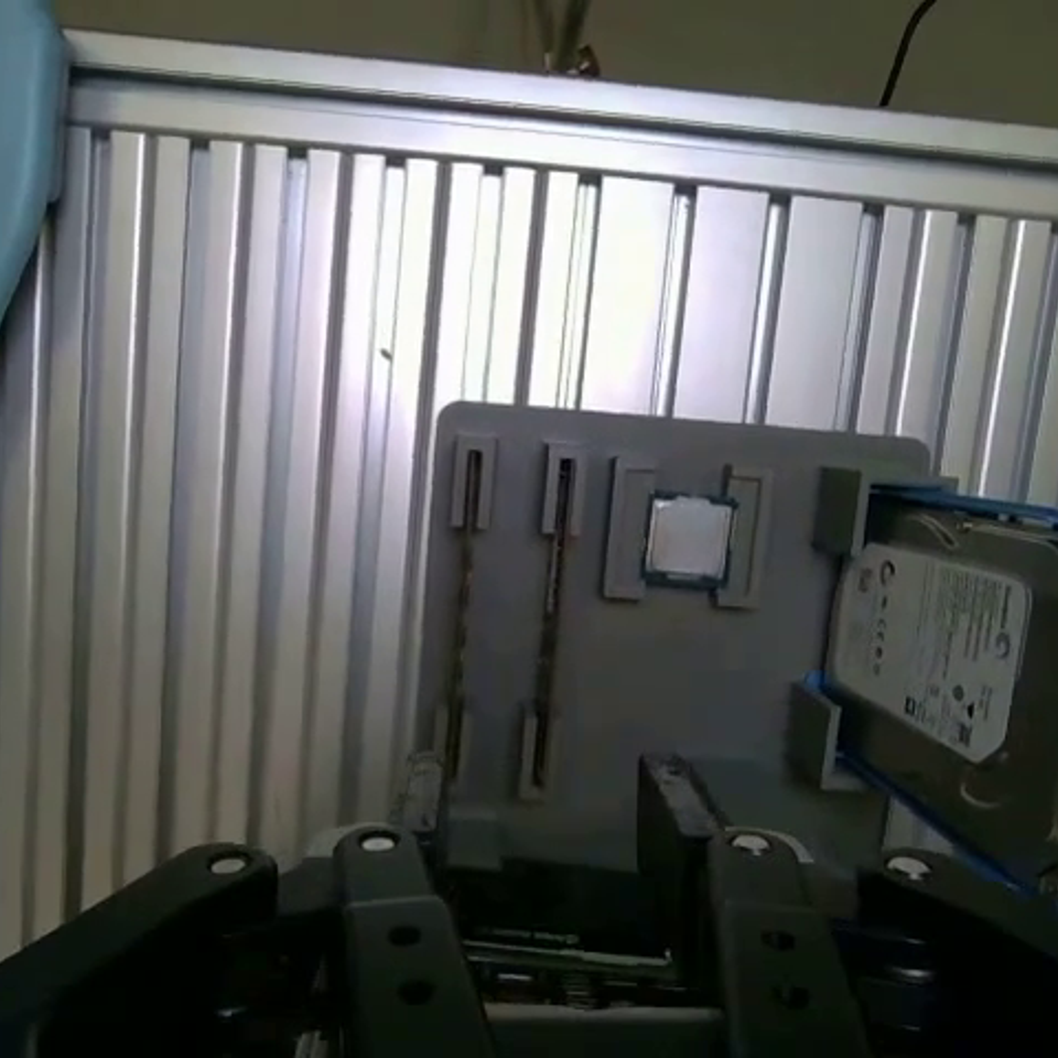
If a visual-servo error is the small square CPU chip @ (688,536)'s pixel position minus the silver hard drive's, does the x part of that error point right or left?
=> left
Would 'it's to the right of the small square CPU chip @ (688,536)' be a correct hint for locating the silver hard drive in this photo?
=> yes
